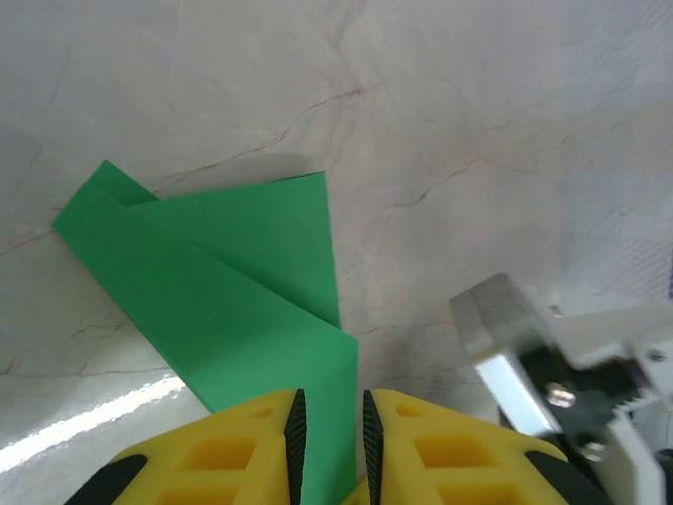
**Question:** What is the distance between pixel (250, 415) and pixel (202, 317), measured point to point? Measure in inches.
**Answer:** Around 1.9 in.

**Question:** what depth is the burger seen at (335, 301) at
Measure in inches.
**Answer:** No burger visible.

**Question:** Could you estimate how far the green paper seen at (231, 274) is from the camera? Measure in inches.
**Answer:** Around 4.8 in.

